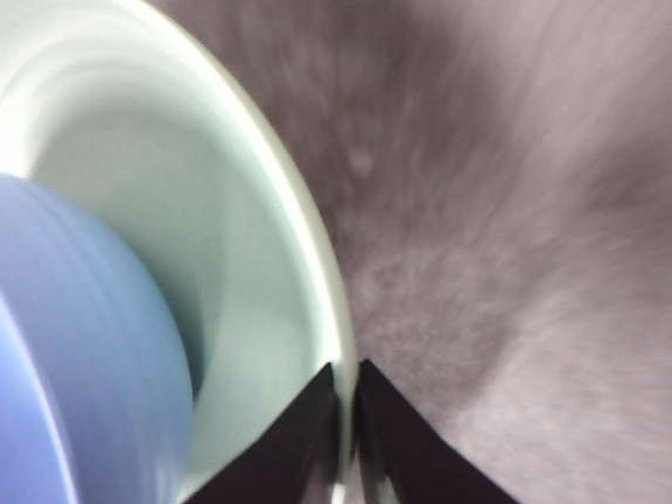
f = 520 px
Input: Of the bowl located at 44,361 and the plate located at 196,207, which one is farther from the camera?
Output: plate
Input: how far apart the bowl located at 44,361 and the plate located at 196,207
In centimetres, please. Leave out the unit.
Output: 6.5
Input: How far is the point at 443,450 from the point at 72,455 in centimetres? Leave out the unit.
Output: 6.8
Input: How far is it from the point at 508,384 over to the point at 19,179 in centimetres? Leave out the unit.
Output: 14.5
